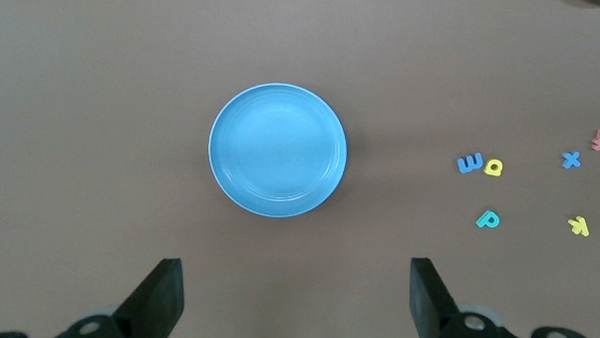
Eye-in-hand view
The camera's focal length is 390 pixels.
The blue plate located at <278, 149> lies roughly 0.41m from the fingertips.
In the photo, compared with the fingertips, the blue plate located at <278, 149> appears higher.
